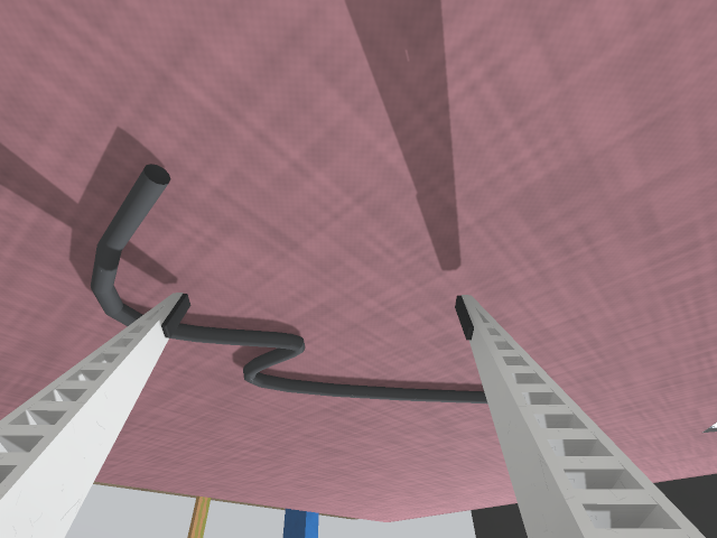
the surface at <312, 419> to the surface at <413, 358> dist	9.5cm
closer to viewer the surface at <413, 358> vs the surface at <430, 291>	the surface at <430, 291>
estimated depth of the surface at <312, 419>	23.0cm
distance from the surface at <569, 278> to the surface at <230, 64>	12.3cm
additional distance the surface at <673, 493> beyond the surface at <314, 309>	46.5cm
